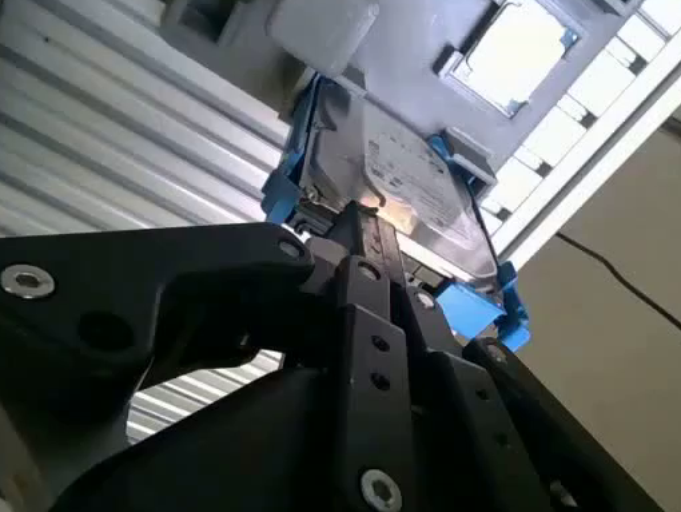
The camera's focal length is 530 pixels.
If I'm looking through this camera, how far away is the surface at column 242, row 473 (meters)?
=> ~0.068m
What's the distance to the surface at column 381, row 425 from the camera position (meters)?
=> ~0.076m
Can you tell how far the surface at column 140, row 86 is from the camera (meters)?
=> ~0.316m
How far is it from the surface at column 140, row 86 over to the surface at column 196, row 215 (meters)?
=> ~0.090m
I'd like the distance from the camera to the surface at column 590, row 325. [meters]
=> ~1.500m
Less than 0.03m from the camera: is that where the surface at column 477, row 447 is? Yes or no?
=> no
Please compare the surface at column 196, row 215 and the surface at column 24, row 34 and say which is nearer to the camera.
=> the surface at column 24, row 34
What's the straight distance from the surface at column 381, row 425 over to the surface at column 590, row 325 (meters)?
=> ~1.601m
